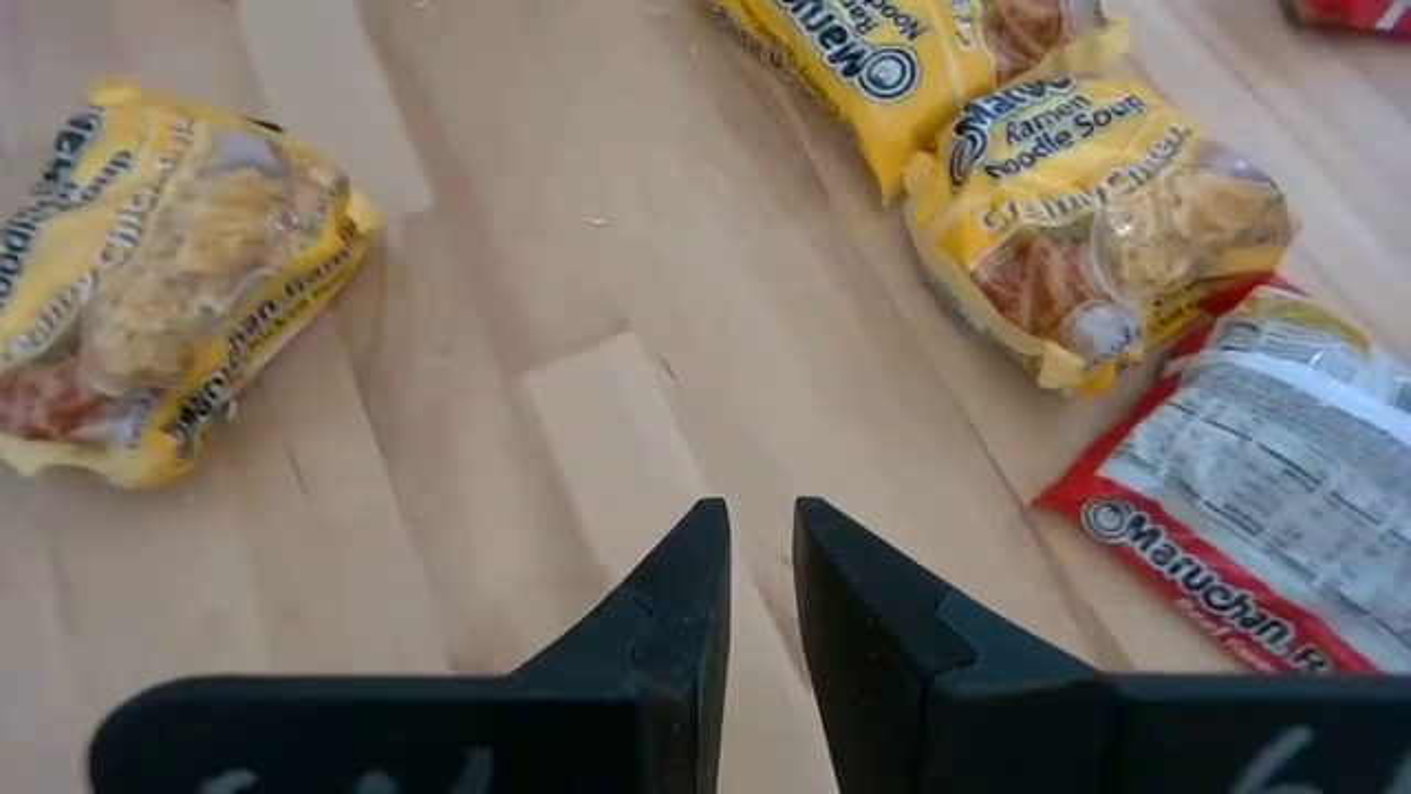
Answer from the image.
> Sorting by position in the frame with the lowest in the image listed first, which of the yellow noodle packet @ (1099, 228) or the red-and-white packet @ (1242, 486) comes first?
The red-and-white packet.
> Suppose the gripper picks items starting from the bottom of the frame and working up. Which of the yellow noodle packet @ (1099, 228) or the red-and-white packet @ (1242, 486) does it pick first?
The red-and-white packet.
